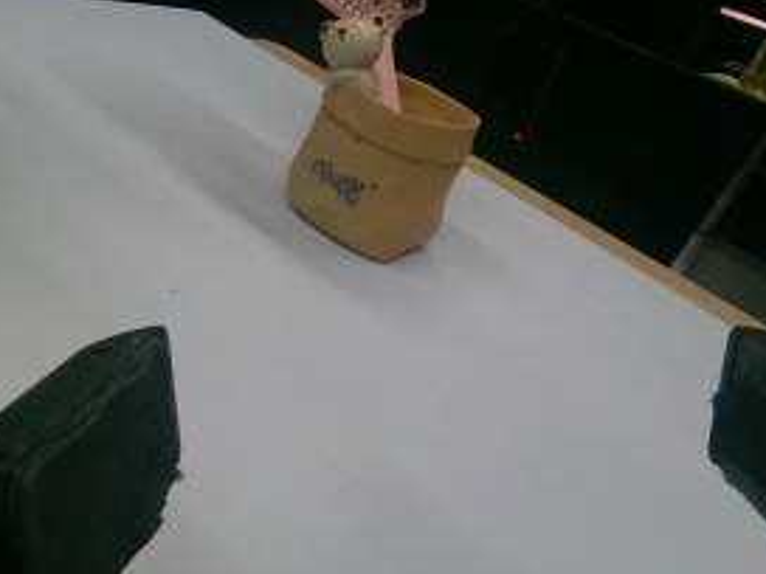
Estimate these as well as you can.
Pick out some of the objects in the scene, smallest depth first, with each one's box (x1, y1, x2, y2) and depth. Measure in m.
1. small bear figurine: [318, 17, 389, 96], 0.278 m
2. tan fabric pot: [287, 76, 479, 262], 0.291 m

